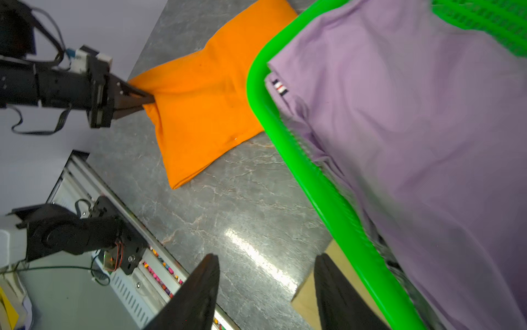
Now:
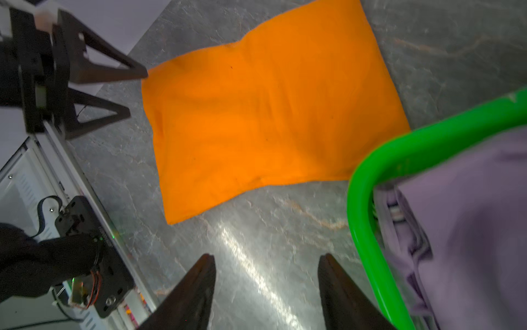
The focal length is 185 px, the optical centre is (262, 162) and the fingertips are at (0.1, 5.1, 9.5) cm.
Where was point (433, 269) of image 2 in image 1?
[321, 124]
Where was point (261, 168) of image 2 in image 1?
[232, 128]
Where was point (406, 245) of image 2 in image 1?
[295, 110]
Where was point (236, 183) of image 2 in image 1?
[216, 145]
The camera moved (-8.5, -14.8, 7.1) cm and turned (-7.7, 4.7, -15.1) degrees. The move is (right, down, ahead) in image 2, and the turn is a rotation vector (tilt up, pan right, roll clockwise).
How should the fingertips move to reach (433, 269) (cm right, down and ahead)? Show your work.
Match in image 1: (321, 124)
Lens distortion: small
With the camera's turn undone = (321, 124) rotated by (7.7, -4.7, 15.1) degrees = (317, 114)
Shift in y = 114 - 269 = -155 px
Pixels from centre = 114 - 162 = -48 px
Depth = (focal length * move down - pixels from centre * move ahead) / shift = (185 * (-14.8) - (-48) * 7.1) / (-155) = (-2738 - (-340.8)) / (-155) = -2397.2 / (-155) = 15.5 cm
Right of the camera ~ 14.4 cm
Down from the camera ~ 8.4 cm
From the fingertips = (right, down, depth) - fingertips = (14.4, 8.4, 15.5) - (0.1, 5.1, 9.5) = (14.3, 3.3, 6.0) cm
If I closed now, would that point be between the fingertips? no
